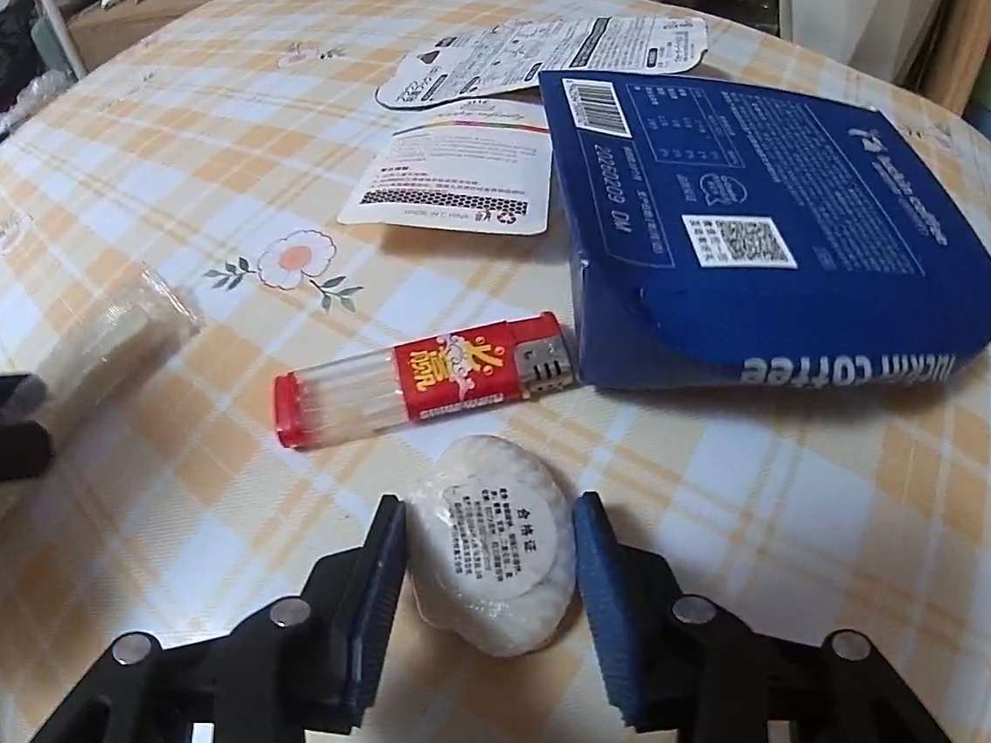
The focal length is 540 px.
**If the blue coffee box located at 762,230 were pushed sideways toward the image's middle, would it go right or left?**
Left.

**Suppose a camera move to centre the blue coffee box located at 762,230 is too small. Which side of centre will the blue coffee box located at 762,230 still be on, right or left?**
Right.

